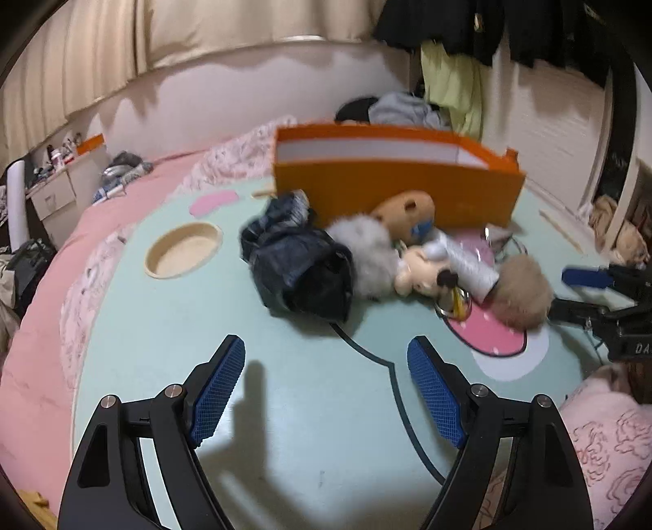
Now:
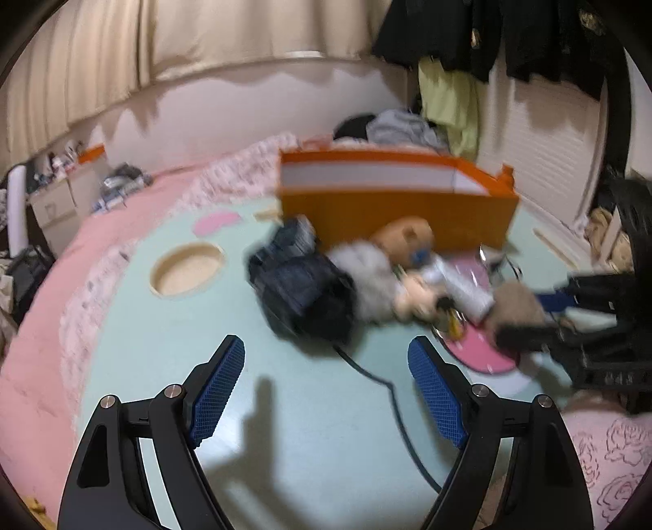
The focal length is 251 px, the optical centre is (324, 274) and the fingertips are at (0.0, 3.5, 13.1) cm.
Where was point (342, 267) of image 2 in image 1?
[339, 240]
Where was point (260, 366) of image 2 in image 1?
[254, 348]
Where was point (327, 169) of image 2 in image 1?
[325, 144]
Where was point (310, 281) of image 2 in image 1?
[306, 256]
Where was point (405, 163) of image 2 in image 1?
[406, 139]
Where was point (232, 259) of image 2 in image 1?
[229, 237]
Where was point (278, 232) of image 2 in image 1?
[272, 204]
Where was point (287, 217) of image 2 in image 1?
[282, 191]
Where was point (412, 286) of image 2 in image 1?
[413, 261]
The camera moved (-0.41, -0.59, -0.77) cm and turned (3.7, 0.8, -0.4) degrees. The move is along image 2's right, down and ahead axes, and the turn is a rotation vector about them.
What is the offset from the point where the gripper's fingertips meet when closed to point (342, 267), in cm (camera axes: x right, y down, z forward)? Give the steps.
Same point in image 1: (339, 240)
Lens distortion: small
Without the rotation = (339, 240) rotated by (-3.7, -0.8, 0.4) degrees = (336, 256)
Shift in y = 256 - 267 = -11 px
Pixels from centre = 256 - 274 = -18 px
Depth = (focal length * move down - pixels from centre * move ahead) / shift = (251 * (-0.59) - (-18) * (-0.77)) / (-11) = (-148.09 - 13.86) / (-11) = -161.95 / (-11) = 14.7 cm
Right of the camera = (x - centre x) * depth / focal length = (342 - 324) * 14.7 / 251 = 1.1 cm
Down from the camera = (y - centre y) * depth / focal length = (267 - 274) * 14.7 / 251 = -0.4 cm
From the fingertips = (right, down, depth) - fingertips = (1.1, -0.4, 14.7) - (0.0, 3.5, 13.1) = (1.1, -3.9, 1.6) cm
Between the fingers? no
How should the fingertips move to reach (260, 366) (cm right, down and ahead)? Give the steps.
Same point in image 1: (254, 348)
Lens distortion: too large to triangulate
Depth: about 14.0 cm
Right of the camera: about -3.9 cm
Down from the camera: about 5.5 cm
From the fingertips = (right, down, depth) - fingertips = (-3.9, 5.5, 14.0) - (0.0, 3.5, 13.1) = (-3.9, 2.0, 0.9) cm
Between the fingers? no
